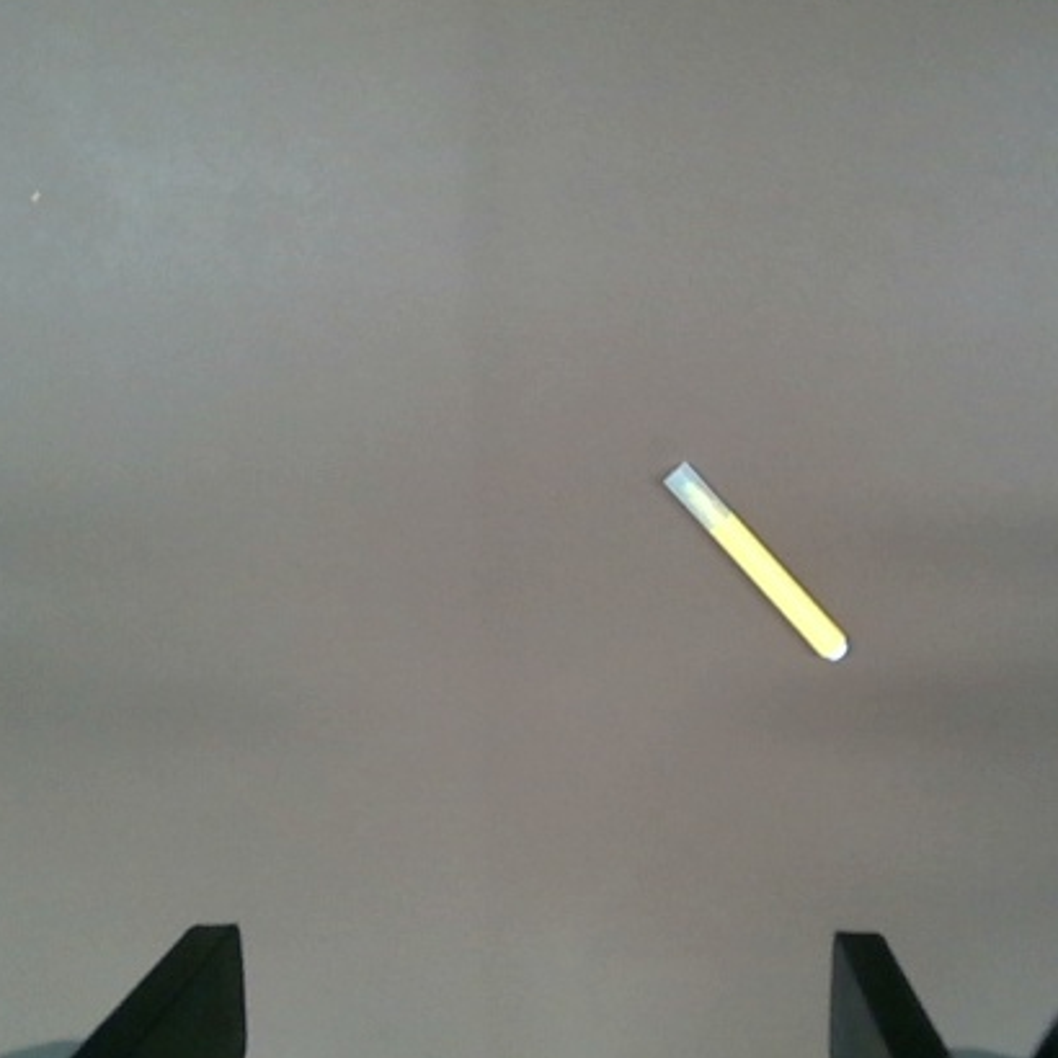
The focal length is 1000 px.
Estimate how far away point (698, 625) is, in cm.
53.0
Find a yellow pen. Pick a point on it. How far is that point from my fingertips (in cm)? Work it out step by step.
Where the fingertips would meet: at (547, 953), depth ≈ 16.4 cm
Yellow pen: at (762, 571), depth ≈ 51.6 cm
Ahead = object depth − fingertip depth = 51.6 − 16.4 = 35.2 cm
Right of the fingertips ≈ 8.8 cm
Down from the fingertips ≈ -6.9 cm
Straight-line distance = √(ahead² + right² + down²) = √(35.2² + 8.8² + (-6.9)²) = 36.9 cm
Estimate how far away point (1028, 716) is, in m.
0.537
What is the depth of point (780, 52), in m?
0.456
